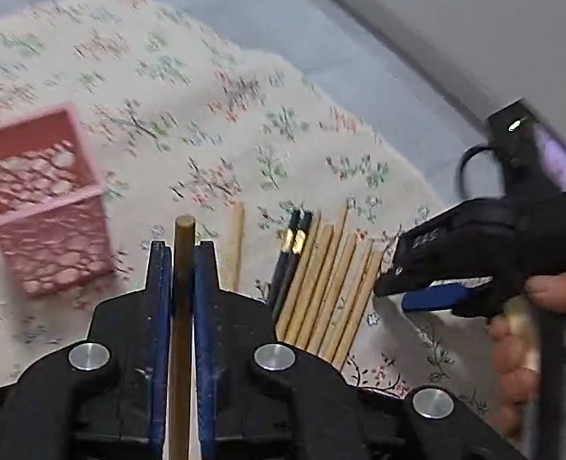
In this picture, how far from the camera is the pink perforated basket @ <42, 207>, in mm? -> 254 mm.
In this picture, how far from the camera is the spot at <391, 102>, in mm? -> 922 mm.
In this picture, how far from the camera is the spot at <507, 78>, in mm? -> 789 mm.
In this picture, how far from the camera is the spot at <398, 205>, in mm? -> 420 mm.
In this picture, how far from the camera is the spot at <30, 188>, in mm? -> 309 mm.
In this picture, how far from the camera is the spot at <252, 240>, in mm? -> 380 mm.
